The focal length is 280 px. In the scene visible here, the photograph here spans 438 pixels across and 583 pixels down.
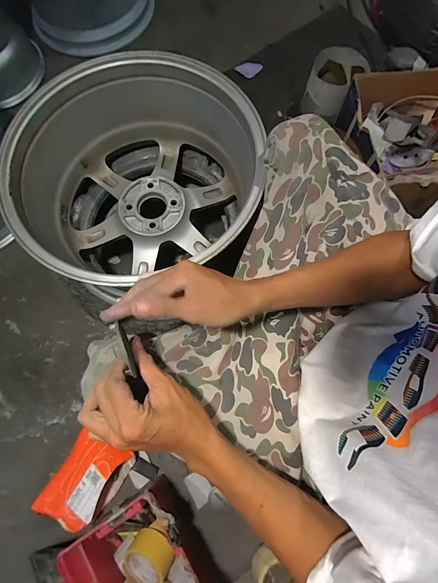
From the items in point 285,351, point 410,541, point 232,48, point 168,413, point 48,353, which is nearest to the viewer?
point 410,541

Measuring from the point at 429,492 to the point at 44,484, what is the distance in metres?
0.79

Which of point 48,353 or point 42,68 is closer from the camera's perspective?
point 48,353

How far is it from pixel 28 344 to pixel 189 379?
63.8cm

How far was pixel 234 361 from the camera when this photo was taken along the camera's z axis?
1.285 ft

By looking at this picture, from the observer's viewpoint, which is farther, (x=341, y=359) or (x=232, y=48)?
(x=232, y=48)

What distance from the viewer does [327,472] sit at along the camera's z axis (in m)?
0.29

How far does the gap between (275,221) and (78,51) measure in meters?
1.14

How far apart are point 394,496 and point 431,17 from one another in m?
1.28

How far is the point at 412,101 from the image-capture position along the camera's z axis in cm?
82.4

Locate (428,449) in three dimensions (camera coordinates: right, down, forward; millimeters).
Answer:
(158, 120, 215)

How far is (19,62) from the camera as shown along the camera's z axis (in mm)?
1011

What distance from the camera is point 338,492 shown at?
0.880 ft

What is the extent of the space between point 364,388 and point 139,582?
0.66 meters

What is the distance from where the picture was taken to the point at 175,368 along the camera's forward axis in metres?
0.35

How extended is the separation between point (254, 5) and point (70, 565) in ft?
5.80

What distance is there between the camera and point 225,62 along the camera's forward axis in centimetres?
108.7

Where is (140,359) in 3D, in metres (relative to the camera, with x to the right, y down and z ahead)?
(-0.086, 0.075, 0.303)

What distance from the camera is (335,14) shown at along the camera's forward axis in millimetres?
1054

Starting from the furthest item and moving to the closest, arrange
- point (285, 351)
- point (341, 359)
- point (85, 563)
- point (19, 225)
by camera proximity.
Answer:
point (85, 563)
point (19, 225)
point (285, 351)
point (341, 359)

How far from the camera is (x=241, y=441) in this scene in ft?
1.12

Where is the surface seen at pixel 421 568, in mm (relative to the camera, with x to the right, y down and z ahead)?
(131, 180, 181)

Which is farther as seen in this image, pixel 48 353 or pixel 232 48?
pixel 232 48
